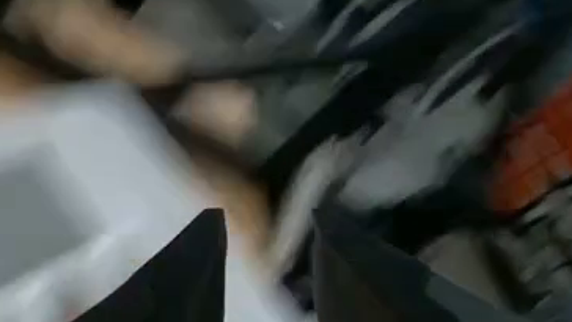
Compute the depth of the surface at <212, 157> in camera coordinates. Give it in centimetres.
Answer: 56.3cm
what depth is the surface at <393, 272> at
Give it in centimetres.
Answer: 7.7cm
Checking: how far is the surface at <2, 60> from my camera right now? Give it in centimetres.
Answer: 42.9cm
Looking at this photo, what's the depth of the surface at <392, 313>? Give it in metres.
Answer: 0.068m
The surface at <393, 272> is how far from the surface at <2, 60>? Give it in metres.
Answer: 0.458m
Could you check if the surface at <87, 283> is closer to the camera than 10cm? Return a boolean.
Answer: false
